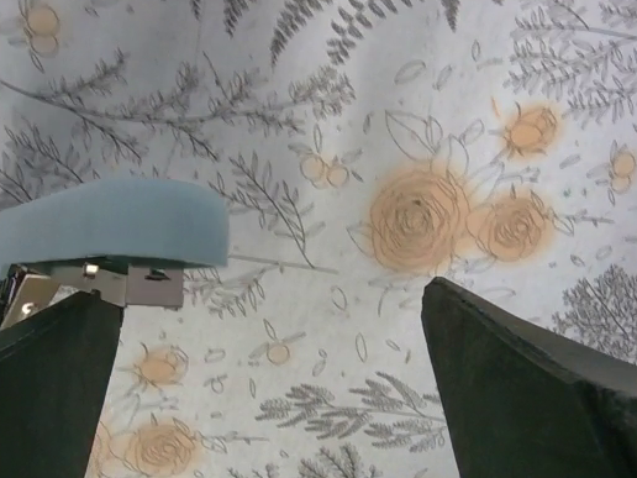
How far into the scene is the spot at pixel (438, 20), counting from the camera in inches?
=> ~7.7 inches
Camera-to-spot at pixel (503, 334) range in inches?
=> ~4.1 inches
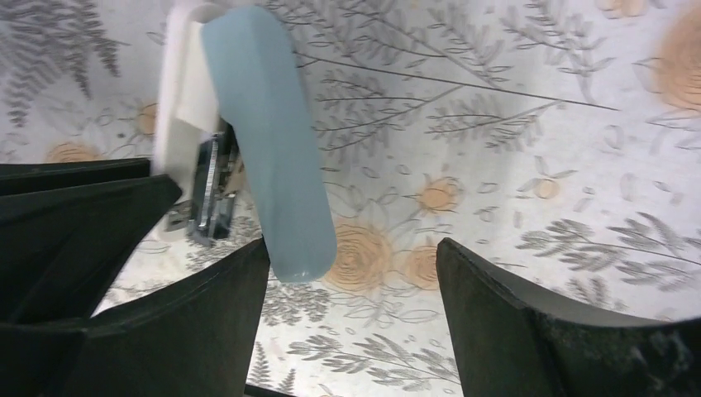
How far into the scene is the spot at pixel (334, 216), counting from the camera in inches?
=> ~7.0 inches
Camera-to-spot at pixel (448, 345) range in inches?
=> ~7.8 inches
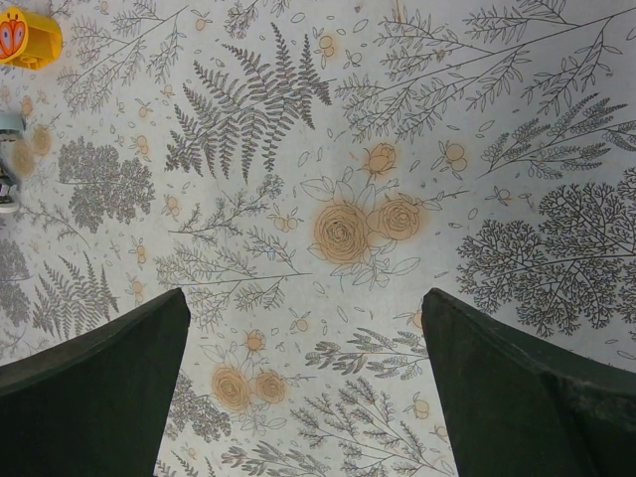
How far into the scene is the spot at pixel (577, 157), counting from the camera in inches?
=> ~9.0 inches
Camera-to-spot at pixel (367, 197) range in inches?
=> ~11.1 inches
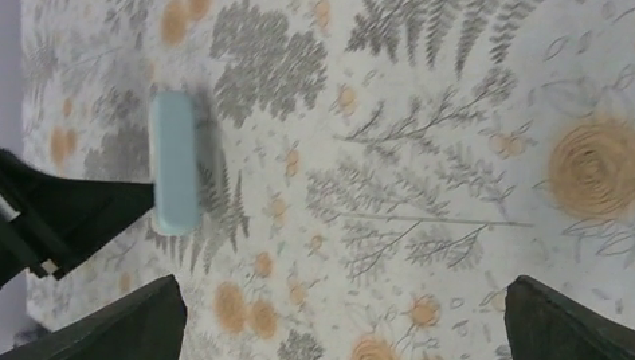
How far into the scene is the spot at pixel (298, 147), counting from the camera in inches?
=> ~15.1 inches
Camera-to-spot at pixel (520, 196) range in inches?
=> ~10.6 inches
